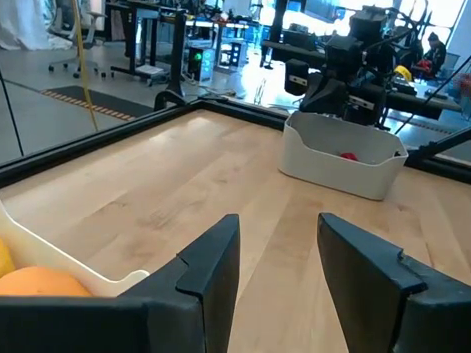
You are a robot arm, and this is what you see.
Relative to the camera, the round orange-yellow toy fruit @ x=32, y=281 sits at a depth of 7.6 in.
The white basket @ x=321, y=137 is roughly 7.1 in across.
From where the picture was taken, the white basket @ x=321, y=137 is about 24.0 in away.
